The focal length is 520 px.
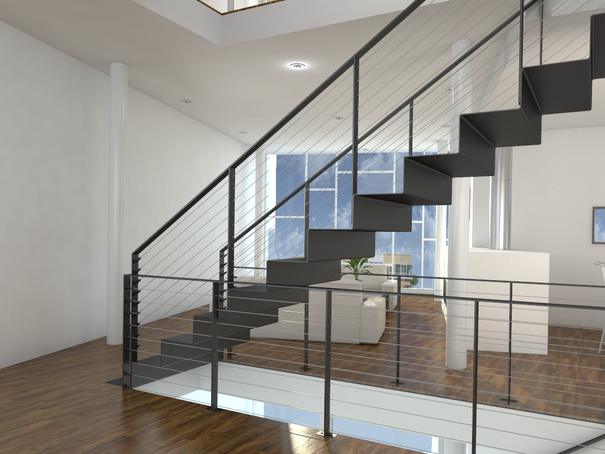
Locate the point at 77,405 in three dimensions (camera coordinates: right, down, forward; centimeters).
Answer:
(-124, 91, 290)

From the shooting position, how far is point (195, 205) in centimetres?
670

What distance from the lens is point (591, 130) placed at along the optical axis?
5.75 metres

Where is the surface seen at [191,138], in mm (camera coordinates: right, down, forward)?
(-1390, -1281, 6537)

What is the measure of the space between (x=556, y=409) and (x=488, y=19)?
8.10ft

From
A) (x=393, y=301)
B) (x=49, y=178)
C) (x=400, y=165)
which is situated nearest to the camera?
(x=49, y=178)

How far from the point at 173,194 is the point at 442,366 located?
367 centimetres

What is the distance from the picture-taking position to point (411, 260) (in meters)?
8.96

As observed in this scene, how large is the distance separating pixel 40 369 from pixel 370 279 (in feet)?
15.0

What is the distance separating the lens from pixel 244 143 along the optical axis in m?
8.32

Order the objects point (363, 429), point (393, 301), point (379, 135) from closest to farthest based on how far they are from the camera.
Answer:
point (363, 429) → point (393, 301) → point (379, 135)

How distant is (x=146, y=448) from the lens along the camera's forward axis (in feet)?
7.66

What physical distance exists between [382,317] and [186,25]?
303cm

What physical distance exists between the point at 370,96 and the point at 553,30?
2.45 meters

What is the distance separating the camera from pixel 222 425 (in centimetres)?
263

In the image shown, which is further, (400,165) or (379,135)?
(400,165)

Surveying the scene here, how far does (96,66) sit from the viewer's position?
456cm

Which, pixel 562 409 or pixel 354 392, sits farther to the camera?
pixel 354 392

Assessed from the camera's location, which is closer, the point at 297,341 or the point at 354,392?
the point at 354,392

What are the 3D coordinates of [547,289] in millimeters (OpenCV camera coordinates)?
(2040, 404, 4353)

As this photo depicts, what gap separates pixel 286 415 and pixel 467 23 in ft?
24.6

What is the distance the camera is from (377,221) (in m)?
2.79

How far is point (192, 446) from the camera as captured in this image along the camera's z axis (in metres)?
2.37
